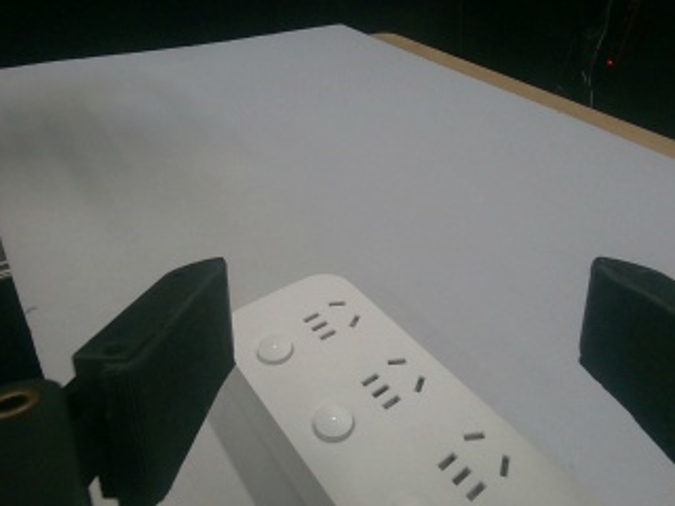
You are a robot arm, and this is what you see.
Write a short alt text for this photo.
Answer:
A white power strip lies on a white surface between two dark gripper fingers.
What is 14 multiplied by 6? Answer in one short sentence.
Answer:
14 multiplied by 6 is 84.
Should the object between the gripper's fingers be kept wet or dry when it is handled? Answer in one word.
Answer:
Dry
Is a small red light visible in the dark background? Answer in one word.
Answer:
Yes
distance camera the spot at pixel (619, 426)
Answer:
20 centimeters.
